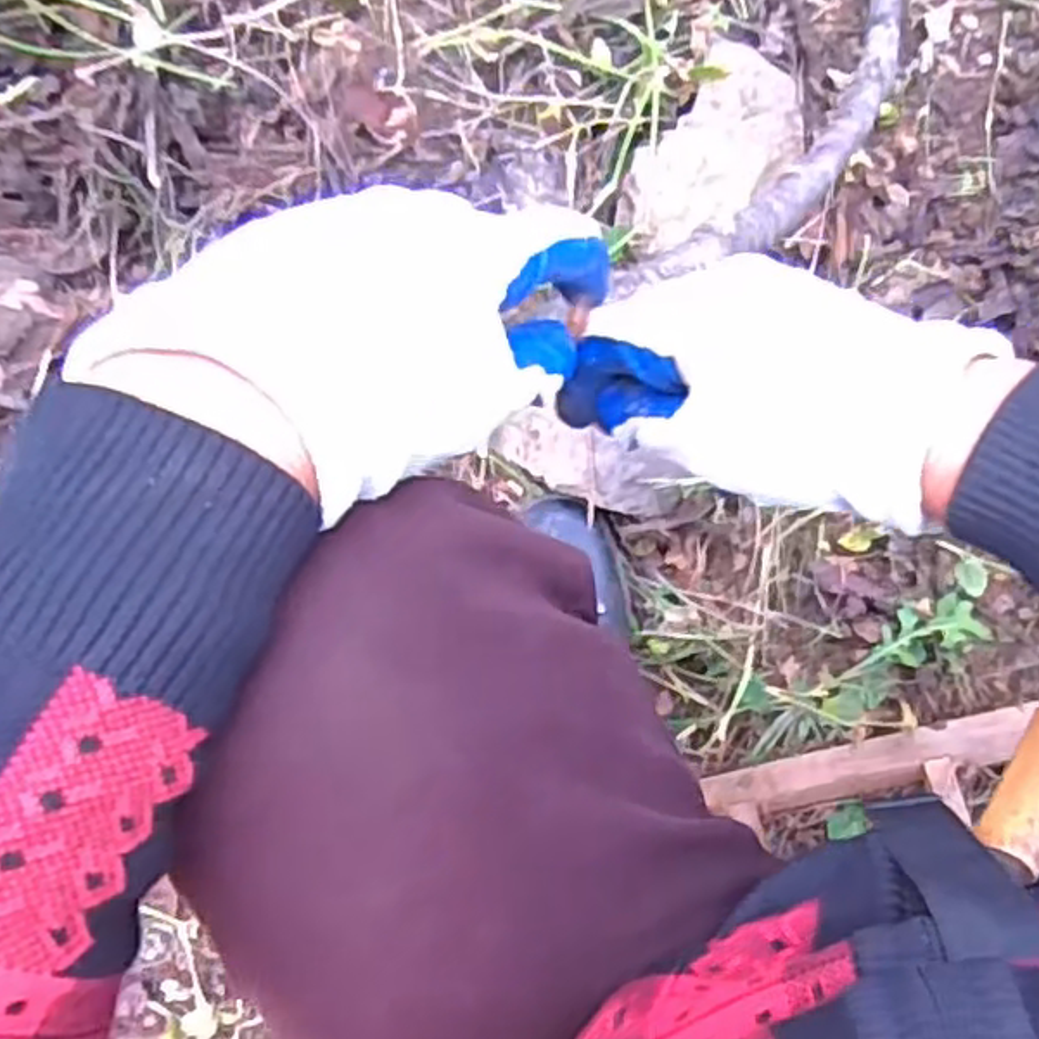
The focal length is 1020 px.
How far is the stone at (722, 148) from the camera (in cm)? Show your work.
Opposite edges: (777, 66), (645, 258)
Real size ≈ 15.1 cm
Apparent size = √((777 - 645)² + (258 - 66)²) = 233 px
Distance = focal length · real size / apparent size = 1020 · 15.1 / 233 = 66.1 cm
